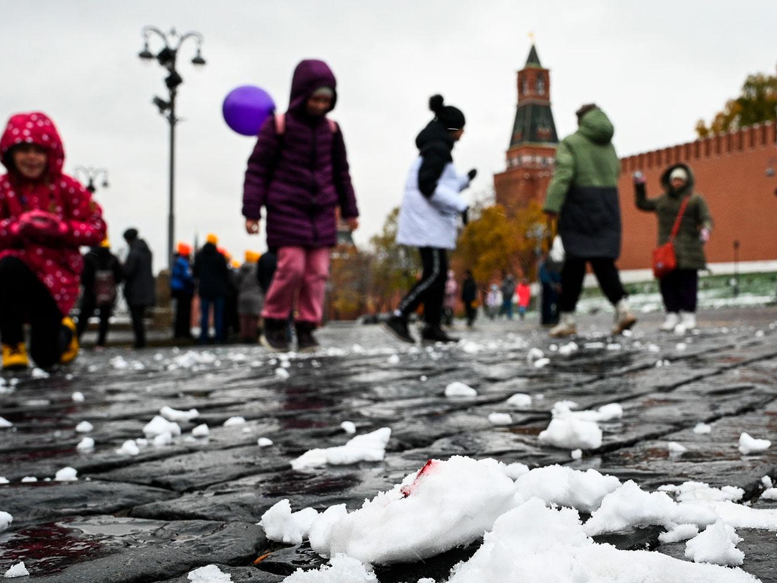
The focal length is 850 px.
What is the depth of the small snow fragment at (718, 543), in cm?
129.4
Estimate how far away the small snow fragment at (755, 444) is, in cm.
224.6
